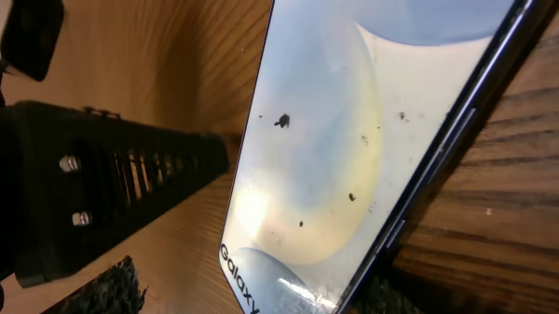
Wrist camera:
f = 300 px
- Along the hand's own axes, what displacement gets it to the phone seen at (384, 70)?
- Right: 33 mm; up: 61 mm; forward: 11 mm.
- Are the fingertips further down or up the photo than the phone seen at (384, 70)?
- Down.
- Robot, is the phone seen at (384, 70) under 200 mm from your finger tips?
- Yes.
